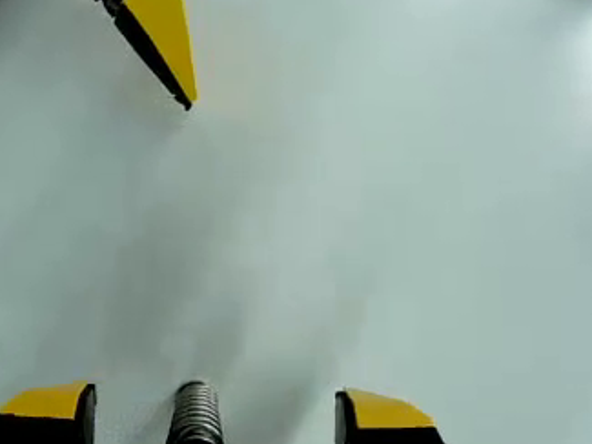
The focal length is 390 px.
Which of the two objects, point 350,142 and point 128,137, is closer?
point 128,137

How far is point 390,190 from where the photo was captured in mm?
183

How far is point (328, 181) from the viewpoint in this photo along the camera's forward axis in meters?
0.17

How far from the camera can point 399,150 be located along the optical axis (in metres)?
0.19

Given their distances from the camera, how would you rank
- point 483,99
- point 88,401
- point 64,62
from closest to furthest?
1. point 88,401
2. point 64,62
3. point 483,99

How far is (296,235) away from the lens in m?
0.17

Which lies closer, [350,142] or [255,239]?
[255,239]

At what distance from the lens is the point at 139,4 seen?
104mm

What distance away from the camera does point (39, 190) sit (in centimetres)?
13.8

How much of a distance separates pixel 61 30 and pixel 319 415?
0.23 meters

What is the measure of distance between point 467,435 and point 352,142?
0.551 ft

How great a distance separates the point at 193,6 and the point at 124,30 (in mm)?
75

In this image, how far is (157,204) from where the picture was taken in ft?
0.50

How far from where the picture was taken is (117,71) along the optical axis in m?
0.16

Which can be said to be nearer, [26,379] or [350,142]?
[26,379]

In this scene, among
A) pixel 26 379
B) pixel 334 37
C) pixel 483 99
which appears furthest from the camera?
pixel 483 99

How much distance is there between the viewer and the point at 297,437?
0.495 feet

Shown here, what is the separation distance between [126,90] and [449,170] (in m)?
0.17

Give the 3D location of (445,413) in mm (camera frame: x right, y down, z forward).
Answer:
(82, 97, 172)

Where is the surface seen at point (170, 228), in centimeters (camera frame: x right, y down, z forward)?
(-5.1, 0.3, 15.2)

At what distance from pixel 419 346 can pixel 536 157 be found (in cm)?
15.0

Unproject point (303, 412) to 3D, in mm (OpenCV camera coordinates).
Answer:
(7, 82, 153)

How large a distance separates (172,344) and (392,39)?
0.20 metres
